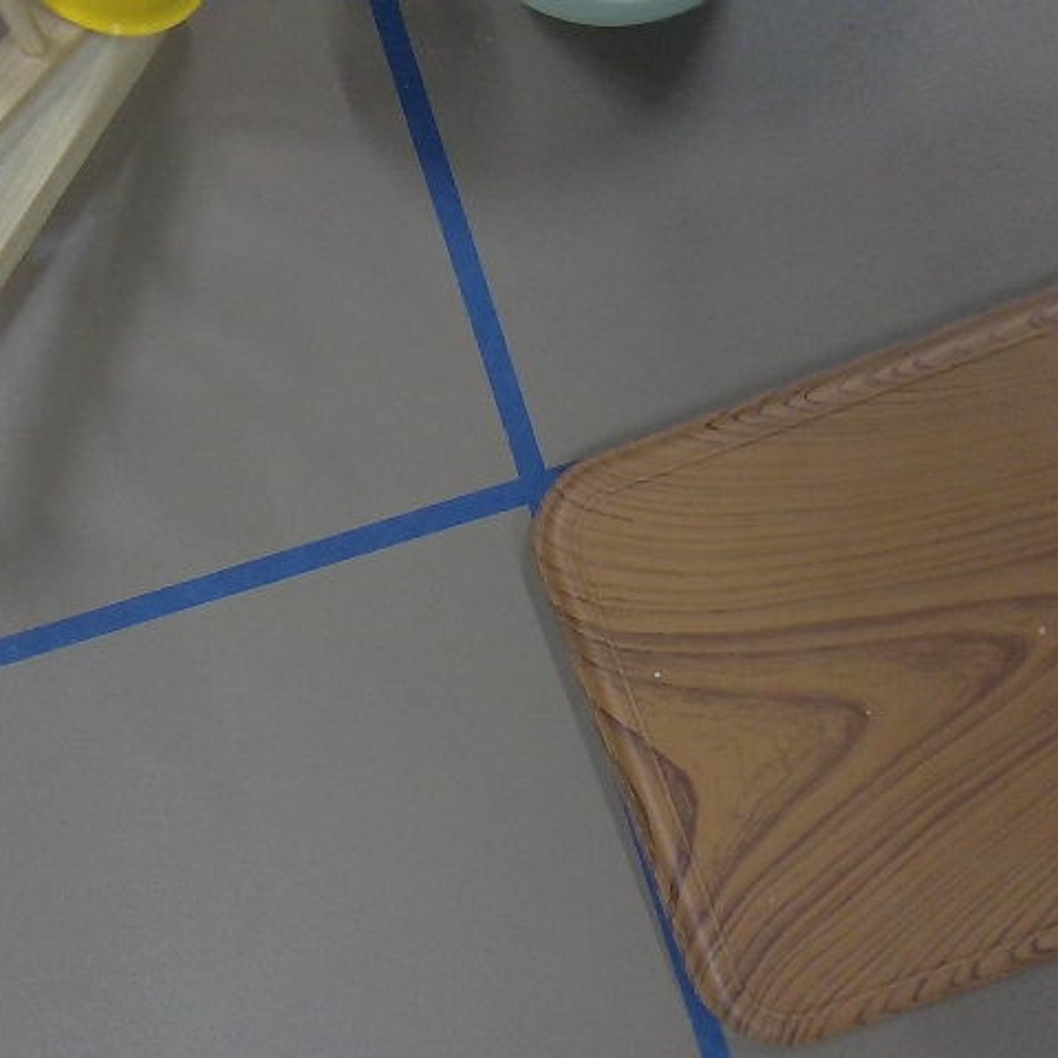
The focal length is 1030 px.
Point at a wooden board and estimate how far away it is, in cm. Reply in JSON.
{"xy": [832, 594], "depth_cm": 35.0}
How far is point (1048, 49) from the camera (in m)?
0.360
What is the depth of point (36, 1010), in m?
0.377
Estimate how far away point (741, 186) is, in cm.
36.7
